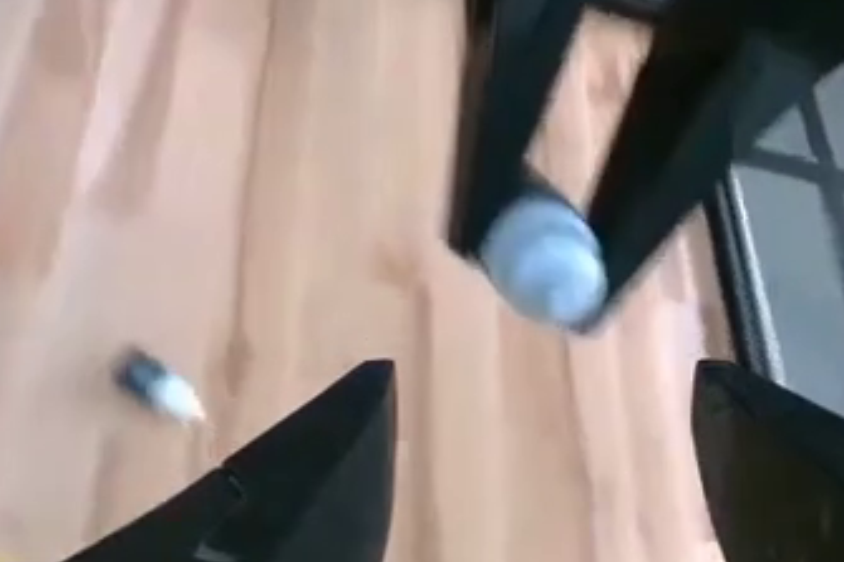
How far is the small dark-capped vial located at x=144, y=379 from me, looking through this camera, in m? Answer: About 0.420 m
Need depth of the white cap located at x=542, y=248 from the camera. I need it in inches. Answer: About 5.0 in
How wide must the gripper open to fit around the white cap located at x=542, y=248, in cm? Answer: About 2.2 cm
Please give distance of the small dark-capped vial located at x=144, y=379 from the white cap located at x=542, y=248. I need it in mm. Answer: About 350 mm
